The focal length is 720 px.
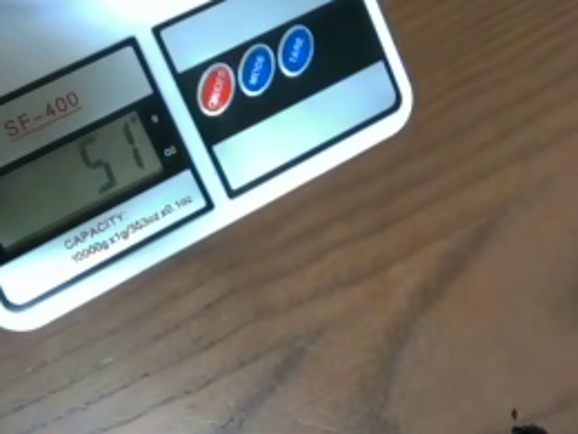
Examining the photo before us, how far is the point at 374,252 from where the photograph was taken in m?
0.252

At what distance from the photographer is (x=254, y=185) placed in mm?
221

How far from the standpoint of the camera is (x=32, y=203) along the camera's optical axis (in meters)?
0.192

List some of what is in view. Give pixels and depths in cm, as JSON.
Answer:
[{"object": "scale", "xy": [90, 136], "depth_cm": 19.9}, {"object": "worktop", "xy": [512, 337], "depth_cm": 27.1}]

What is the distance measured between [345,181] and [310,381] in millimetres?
68

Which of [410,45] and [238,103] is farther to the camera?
[410,45]

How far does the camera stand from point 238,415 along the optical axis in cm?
23.0

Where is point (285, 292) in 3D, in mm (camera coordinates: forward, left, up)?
(239, 2, -25)

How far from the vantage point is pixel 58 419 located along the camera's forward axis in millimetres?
208

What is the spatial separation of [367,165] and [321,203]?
0.86 inches

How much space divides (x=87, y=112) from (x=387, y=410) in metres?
0.139

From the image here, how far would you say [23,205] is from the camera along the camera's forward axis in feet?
0.627

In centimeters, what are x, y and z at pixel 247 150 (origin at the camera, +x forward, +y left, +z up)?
(22.0, 1.3, 2.0)

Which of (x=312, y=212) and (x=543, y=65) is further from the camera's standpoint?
(x=543, y=65)

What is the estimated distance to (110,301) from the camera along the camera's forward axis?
0.712 ft

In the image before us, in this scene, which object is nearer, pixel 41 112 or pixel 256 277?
pixel 41 112

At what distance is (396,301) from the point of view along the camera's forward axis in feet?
0.834

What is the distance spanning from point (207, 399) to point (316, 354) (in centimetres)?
3.9
